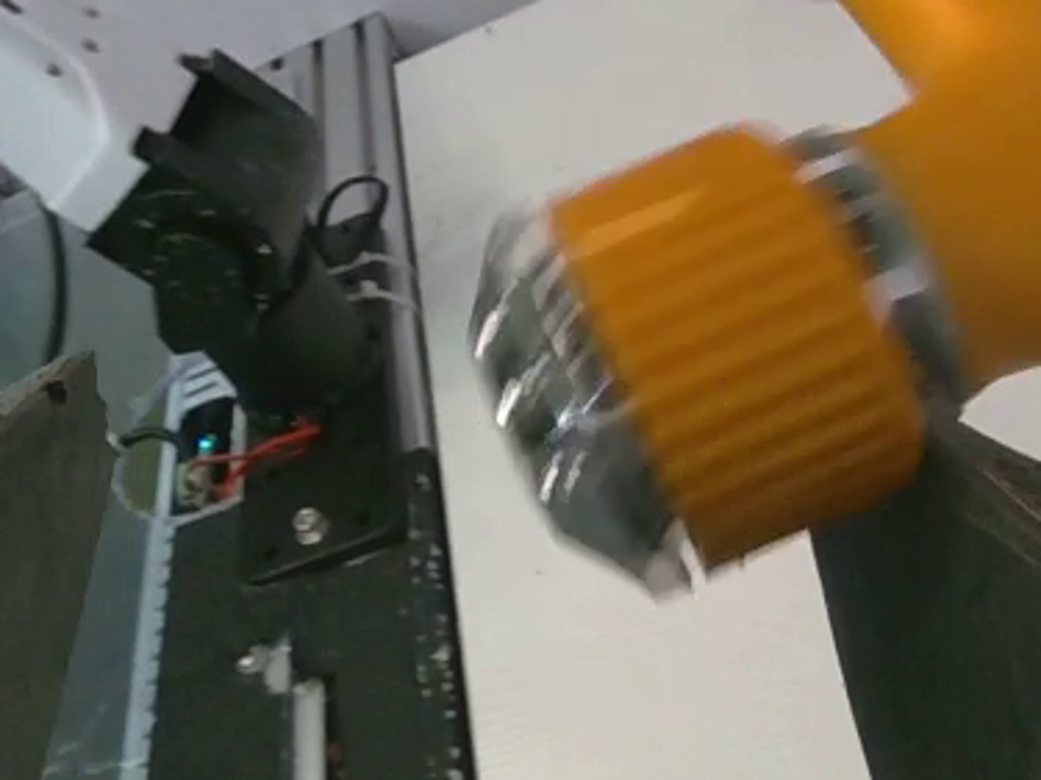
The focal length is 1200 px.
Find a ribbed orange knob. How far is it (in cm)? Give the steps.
Pixel: (756, 356)
Edge pixels: (669, 154), (827, 521)
Span in the image = sqrt((827 - 669)^2 + (521 - 154)^2) = 400 px
Actual span ≈ 3.3 cm
Distance from the camera = focal length * actual span / span in the image = 1200 * 3.3 / 400 = 9.9 cm
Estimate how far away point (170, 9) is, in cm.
75.9
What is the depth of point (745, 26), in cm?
59.7
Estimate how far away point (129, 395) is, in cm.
58.9
